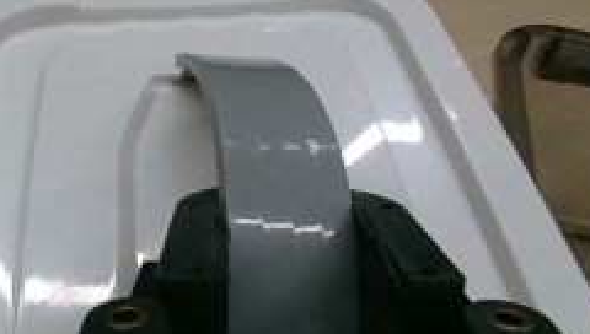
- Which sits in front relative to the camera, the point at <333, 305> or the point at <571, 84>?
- The point at <333, 305>.
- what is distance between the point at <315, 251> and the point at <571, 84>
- Approx. 11.5 inches.
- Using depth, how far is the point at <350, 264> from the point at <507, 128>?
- Approx. 7.4 inches.
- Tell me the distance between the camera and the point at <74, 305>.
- Approx. 4.9 inches.
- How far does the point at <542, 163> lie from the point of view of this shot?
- Approx. 14.8 inches.
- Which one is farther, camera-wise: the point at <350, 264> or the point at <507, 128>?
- The point at <507, 128>.
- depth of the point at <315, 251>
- Approx. 3.5 inches.
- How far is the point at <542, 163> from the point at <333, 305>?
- Approx. 13.0 inches.
